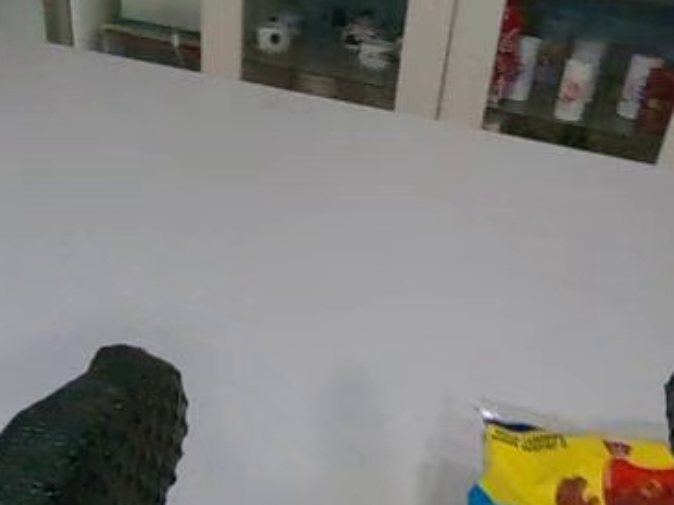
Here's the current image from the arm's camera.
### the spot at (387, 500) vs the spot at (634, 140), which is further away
the spot at (634, 140)

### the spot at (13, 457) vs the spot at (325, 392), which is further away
the spot at (325, 392)

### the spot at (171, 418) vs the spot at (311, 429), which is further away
the spot at (311, 429)

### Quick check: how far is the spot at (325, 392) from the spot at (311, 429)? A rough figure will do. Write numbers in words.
two centimetres

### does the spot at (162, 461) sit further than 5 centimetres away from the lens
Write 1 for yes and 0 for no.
1

